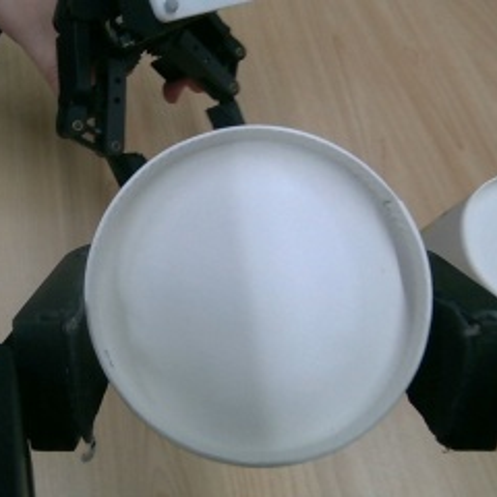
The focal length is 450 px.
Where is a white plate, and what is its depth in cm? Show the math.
Pixel: (257, 274)
Opposite edges: (85, 296), (429, 296)
Apparent size = 429 - 85 = 344 px
Real size ~ 5.7 cm
Depth = focal length * real size / apparent size = 450 * 5.7 / 344 = 7.5 cm
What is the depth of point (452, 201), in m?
0.343
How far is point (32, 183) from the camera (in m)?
0.372
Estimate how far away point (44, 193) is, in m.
0.368
